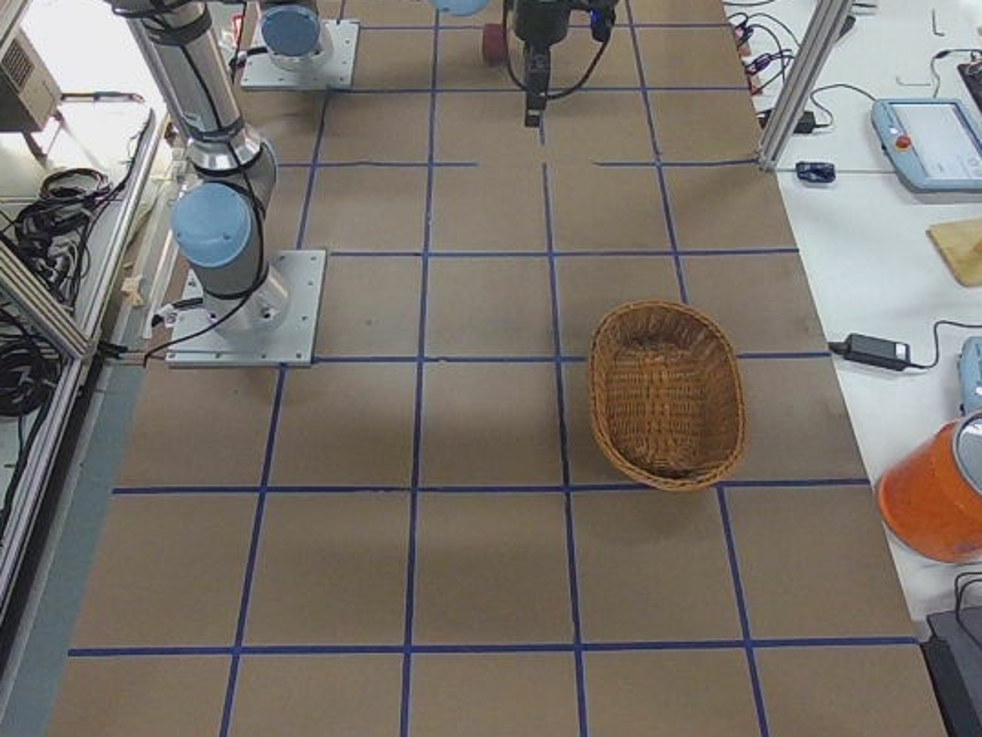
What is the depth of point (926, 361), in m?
1.26
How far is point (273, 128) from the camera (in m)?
1.47
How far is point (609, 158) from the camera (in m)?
1.44
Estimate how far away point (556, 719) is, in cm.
90.0
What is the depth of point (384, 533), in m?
1.03
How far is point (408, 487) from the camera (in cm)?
106.4
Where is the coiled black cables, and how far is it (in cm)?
(15, 379), 199.0 cm
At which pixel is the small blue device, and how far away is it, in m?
(811, 170), 1.497 m
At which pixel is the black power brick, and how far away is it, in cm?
(854, 346), 126.5 cm
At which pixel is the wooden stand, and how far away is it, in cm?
(979, 251), 137.0 cm
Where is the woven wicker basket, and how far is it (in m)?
(666, 377), 1.141 m
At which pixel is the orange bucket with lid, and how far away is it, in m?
(979, 483), 0.919 m
